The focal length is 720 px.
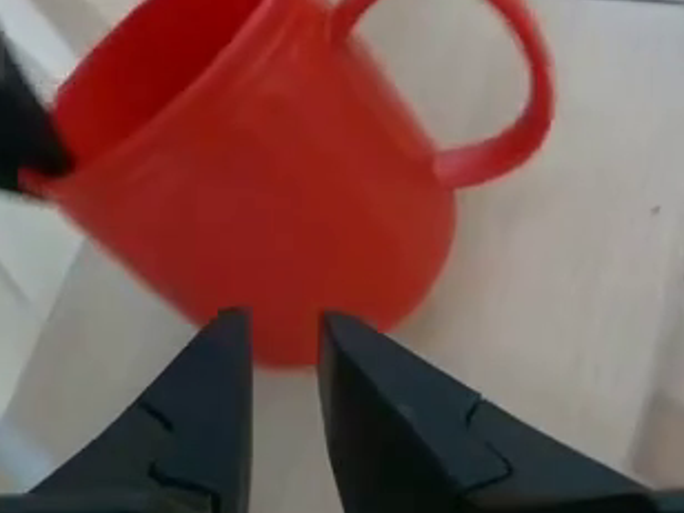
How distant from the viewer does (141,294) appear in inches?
10.08

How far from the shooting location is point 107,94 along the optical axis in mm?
191

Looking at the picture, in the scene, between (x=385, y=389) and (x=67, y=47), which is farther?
(x=67, y=47)

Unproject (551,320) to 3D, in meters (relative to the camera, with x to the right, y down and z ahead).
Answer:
(0.057, 0.018, 0.212)

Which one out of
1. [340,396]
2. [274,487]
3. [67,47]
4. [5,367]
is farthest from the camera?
[67,47]

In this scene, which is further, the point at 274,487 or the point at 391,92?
the point at 274,487

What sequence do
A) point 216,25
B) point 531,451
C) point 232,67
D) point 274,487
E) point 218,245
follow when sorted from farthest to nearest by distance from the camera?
point 274,487 > point 216,25 > point 218,245 > point 232,67 > point 531,451

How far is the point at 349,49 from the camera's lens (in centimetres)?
15.8

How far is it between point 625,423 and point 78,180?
0.15 meters

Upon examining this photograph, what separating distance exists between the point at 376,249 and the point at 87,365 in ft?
0.44

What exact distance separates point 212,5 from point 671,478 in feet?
0.63

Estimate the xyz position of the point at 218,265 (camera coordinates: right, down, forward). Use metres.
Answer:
(-0.028, 0.002, 0.163)

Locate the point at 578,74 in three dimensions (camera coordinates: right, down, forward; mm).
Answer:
(72, -56, 231)

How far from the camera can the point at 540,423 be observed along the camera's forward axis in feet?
0.67

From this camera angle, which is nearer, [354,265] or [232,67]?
[232,67]

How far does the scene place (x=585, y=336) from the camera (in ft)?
0.68

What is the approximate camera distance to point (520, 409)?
0.682 ft

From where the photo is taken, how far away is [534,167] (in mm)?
227

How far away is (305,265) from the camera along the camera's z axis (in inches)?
6.63

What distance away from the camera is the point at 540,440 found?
0.07 meters

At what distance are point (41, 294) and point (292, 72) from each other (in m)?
0.23

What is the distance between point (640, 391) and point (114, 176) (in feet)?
0.47

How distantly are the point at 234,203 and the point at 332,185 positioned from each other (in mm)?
22
